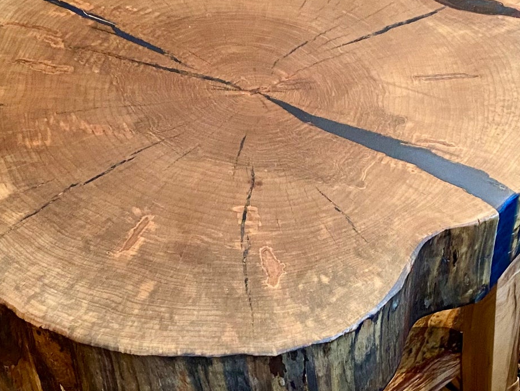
Give the 3D distance separating the crack in wood located at column 411, row 155 and the tree stump coffee table located at column 247, row 192. Report lengths in m.
About 0.18 m apart.
